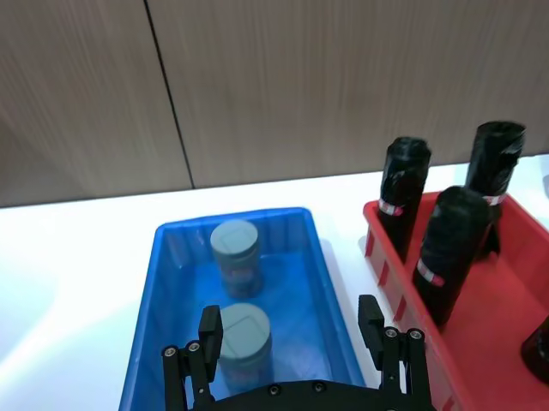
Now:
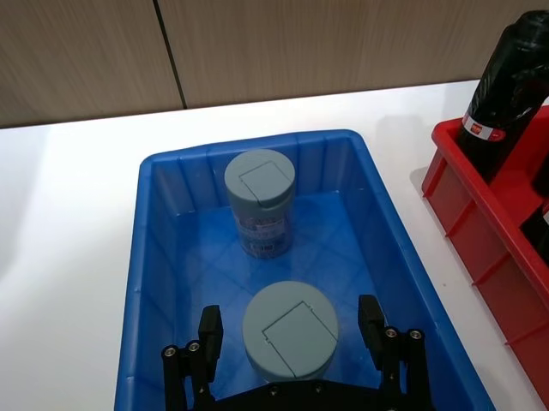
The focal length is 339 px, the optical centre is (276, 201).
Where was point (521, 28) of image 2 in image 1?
[394, 148]
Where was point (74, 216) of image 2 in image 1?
[104, 267]
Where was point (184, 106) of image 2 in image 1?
[193, 187]
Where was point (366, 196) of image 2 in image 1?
[311, 253]
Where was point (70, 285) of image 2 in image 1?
[98, 317]
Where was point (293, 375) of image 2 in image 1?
[237, 358]
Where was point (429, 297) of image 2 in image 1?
[337, 318]
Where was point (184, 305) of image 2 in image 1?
[179, 332]
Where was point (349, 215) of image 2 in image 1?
[306, 269]
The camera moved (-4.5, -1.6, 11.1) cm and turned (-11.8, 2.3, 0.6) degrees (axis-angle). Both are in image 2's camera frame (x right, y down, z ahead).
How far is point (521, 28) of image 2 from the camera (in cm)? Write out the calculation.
In image 1: (394, 148)
Lens distortion: small
Without the rotation = (394, 148) rotated by (11.8, -2.3, -0.6) degrees = (384, 73)
Parallax in x = 384 - 521 = -137 px
Pixels from centre = 384 - 276 = 108 px
Depth = (focal length * move right - pixels from centre * move ahead) / parallax = (339 * (-4.5) - 108 * 11.1) / (-137) = (-1525.5 - 1198.8) / (-137) = -2724.3 / (-137) = 19.9 cm
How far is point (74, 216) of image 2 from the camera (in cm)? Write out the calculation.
In image 1: (104, 267)
Lens distortion: small
Without the rotation = (104, 267) rotated by (11.8, -2.3, -0.6) degrees = (90, 199)
Parallax in y = 199 - 216 = -17 px
Pixels from centre = 199 - 201 = -2 px
Depth = (focal length * move down - pixels from centre * move ahead) / parallax = (339 * (-1.6) - (-2) * 11.1) / (-17) = (-542.4 - (-22.2)) / (-17) = -520.2 / (-17) = 30.6 cm
